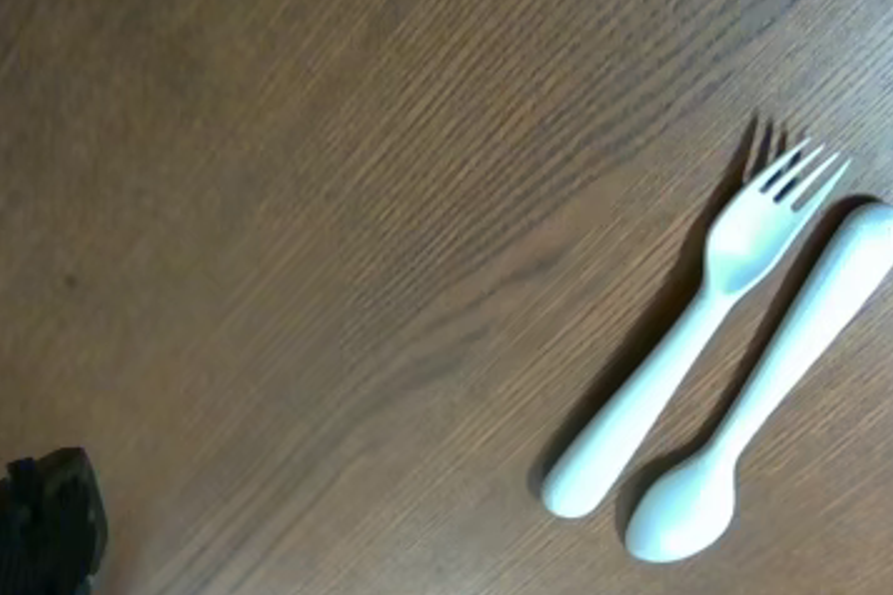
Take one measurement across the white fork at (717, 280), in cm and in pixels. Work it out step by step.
Actual size ≈ 15.6 cm
Endpoints: (548, 508), (817, 147)
Apparent size = sqrt((817 - 548)^2 + (508 - 147)^2) = 450 px
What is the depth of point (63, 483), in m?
0.09
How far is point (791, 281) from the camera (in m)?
0.27
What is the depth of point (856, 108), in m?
0.25
